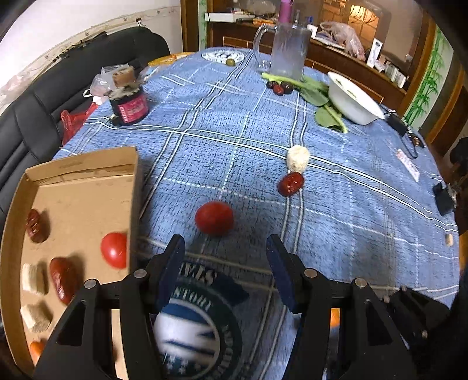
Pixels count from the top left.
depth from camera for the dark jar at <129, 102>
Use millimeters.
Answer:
214 mm
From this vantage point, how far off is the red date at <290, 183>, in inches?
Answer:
7 in
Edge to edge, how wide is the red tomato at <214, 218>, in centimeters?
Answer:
3 cm
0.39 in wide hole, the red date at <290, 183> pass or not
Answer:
no
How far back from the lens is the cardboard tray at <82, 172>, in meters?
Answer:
0.17 m
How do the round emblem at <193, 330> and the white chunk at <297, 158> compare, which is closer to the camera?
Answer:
the round emblem
